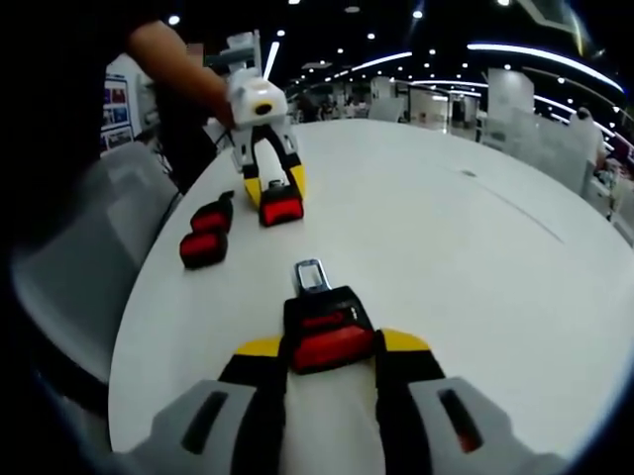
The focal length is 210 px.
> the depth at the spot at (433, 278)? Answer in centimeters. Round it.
16 centimeters
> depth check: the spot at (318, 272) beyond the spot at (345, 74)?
no
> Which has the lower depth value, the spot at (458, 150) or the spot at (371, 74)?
the spot at (458, 150)
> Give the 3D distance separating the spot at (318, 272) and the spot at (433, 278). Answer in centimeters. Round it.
10 centimeters
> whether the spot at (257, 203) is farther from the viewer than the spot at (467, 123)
no
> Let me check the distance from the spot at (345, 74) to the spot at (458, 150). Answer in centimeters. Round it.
611 centimeters
